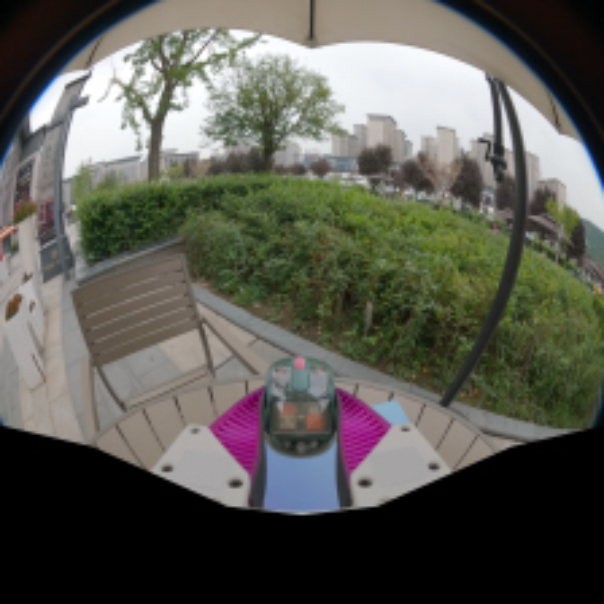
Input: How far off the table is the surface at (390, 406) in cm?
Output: 0.0
